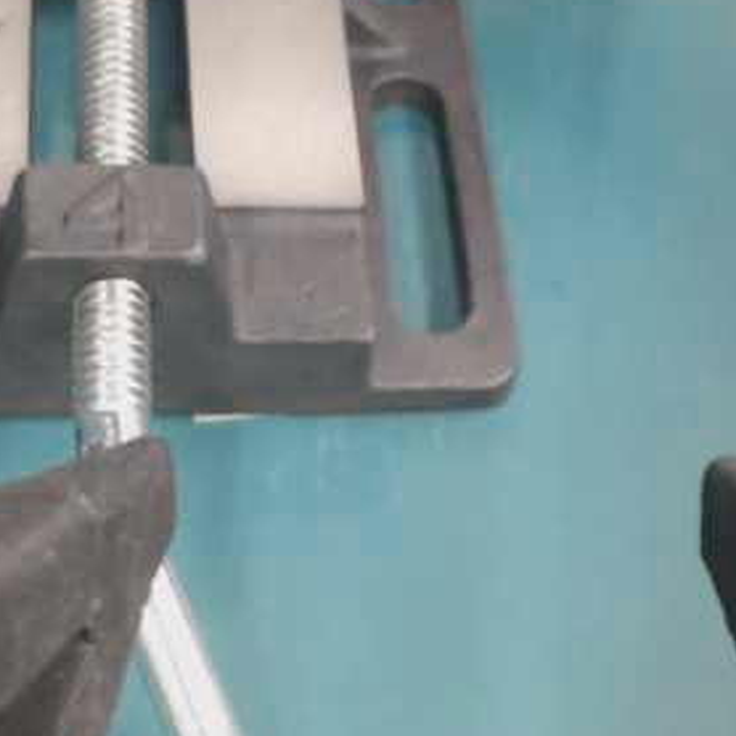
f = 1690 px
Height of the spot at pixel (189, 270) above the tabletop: 0.05 m
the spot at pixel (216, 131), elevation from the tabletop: 0.03 m
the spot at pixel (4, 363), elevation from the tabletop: 0.02 m
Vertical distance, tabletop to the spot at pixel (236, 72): 0.03 m
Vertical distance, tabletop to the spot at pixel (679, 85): 0.00 m
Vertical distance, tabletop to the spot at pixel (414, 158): 0.00 m
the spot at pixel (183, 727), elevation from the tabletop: 0.03 m
